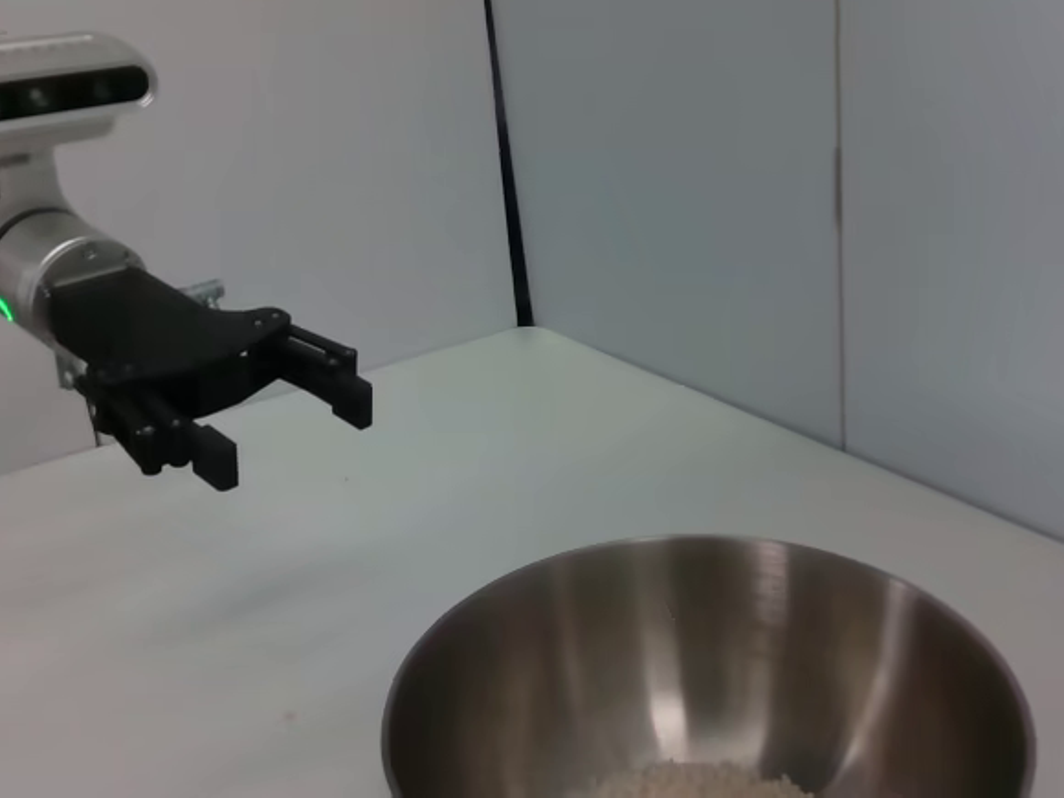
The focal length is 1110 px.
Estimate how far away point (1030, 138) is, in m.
0.566
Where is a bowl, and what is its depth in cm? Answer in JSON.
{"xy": [698, 635], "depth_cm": 48.6}
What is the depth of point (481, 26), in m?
0.973
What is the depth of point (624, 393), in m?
0.895
